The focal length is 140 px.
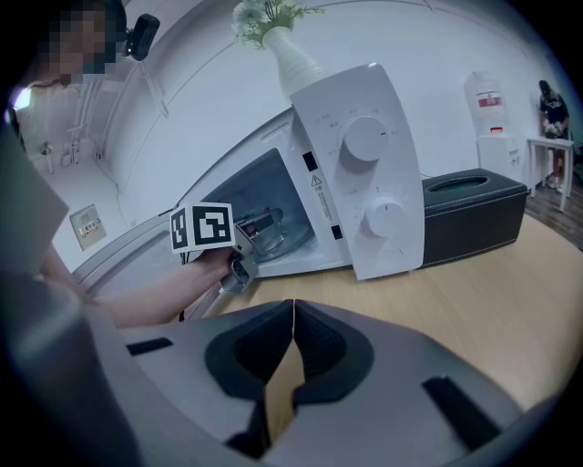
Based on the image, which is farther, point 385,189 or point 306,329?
point 385,189

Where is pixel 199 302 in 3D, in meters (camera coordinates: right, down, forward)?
(-0.229, 0.166, 0.272)

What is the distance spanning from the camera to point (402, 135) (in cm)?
9.0

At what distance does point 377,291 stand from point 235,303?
28.9cm

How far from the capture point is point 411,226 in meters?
0.127

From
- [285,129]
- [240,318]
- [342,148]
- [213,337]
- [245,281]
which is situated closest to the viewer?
[213,337]

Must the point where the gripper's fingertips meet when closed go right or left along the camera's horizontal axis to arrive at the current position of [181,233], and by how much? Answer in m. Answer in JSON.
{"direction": "left", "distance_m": 0.141}

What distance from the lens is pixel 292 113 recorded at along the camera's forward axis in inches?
5.15

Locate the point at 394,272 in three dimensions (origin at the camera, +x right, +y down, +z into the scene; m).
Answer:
(0.139, 0.054, 0.162)

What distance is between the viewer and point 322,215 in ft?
0.615

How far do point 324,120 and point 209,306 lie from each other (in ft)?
1.365

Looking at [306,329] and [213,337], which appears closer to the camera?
[213,337]

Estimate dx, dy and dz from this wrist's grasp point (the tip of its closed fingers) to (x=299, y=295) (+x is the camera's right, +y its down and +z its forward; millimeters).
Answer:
(16, 59, 127)

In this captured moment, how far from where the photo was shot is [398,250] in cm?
14.5

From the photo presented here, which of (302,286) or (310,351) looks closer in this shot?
(310,351)

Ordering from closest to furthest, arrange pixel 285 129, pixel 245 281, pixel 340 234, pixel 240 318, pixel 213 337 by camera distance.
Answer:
pixel 213 337, pixel 240 318, pixel 285 129, pixel 340 234, pixel 245 281

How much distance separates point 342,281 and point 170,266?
36.0 cm

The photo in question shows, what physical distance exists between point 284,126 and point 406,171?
5.65 inches

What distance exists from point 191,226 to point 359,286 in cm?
25.0

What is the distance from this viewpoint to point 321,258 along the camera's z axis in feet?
0.752

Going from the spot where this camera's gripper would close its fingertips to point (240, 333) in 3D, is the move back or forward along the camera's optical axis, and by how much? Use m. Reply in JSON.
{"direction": "back", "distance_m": 0.049}

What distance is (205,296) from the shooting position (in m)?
0.291

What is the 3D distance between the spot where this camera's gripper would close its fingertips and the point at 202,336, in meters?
0.068

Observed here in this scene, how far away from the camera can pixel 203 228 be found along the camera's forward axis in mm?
160

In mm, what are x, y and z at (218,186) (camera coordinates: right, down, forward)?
(-131, -81, 213)

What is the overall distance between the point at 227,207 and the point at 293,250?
0.156 meters

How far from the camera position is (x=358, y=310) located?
0.534ft
